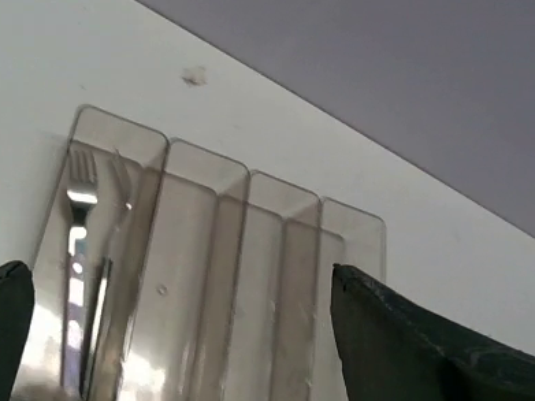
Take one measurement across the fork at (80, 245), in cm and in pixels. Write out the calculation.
Physical span ≈ 20.6 cm
Opposite edges: (77, 395), (83, 148)
Apparent span = sqrt((83 - 77)^2 + (395 - 148)^2) = 247 px
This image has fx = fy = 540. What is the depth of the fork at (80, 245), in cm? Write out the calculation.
Distance from the camera = focal length * physical span / apparent span = 540 * 20.6 / 247 = 45.0 cm
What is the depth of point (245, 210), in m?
0.534
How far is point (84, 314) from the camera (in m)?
0.430
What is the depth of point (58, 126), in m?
0.478
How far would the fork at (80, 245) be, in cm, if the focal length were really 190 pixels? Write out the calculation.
Distance from the camera = focal length * physical span / apparent span = 190 * 20.6 / 247 = 15.8 cm
